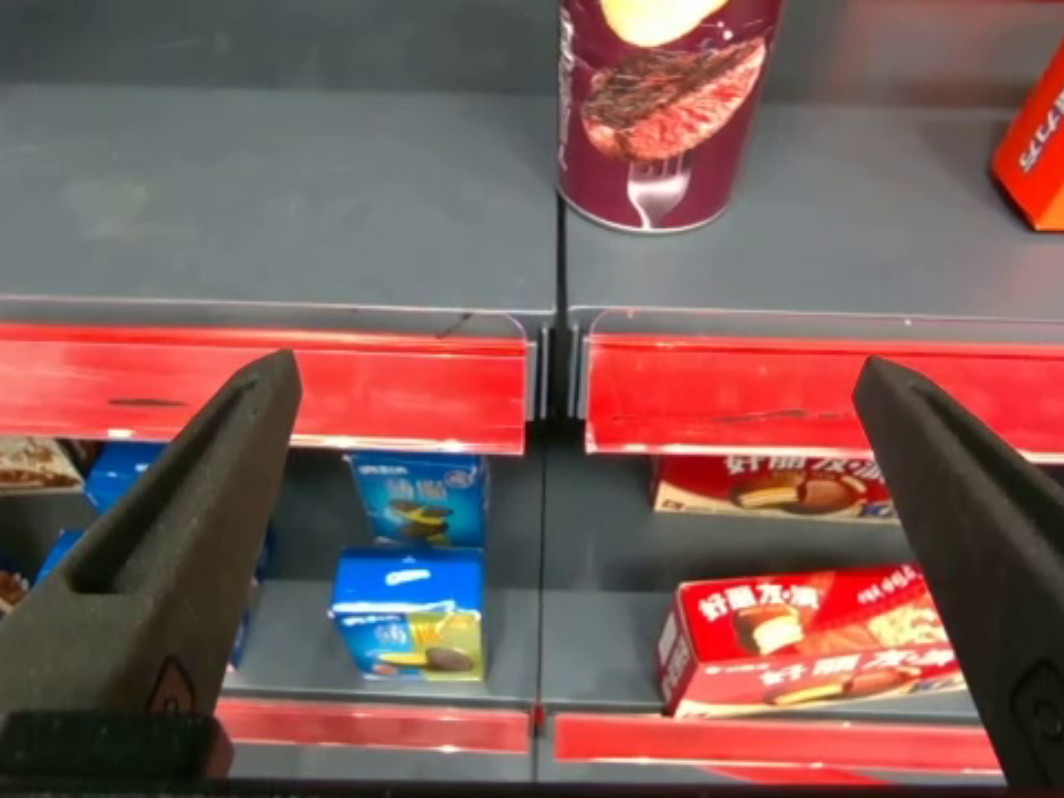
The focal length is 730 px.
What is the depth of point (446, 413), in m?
0.247
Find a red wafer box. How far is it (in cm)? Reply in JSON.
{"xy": [783, 641], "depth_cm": 43.8}
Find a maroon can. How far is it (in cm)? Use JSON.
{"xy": [659, 56], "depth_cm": 20.4}
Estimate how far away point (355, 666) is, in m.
0.529
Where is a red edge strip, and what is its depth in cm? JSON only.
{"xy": [448, 730], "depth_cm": 53.1}
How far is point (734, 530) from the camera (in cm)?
60.6
